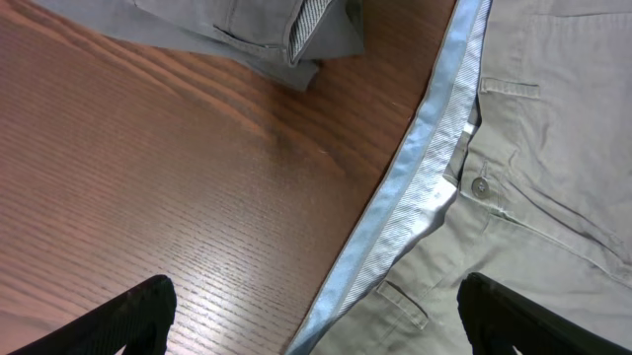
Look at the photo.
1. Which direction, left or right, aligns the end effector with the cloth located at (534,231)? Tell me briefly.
Right, no doubt.
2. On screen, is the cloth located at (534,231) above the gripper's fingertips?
Yes.
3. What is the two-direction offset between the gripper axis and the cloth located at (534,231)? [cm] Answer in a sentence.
The gripper should go 18.6 cm to the right and 8.9 cm down.
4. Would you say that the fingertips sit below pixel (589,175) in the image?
Yes.
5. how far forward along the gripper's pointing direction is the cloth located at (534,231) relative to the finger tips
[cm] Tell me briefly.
15.5 cm from the fingertips.
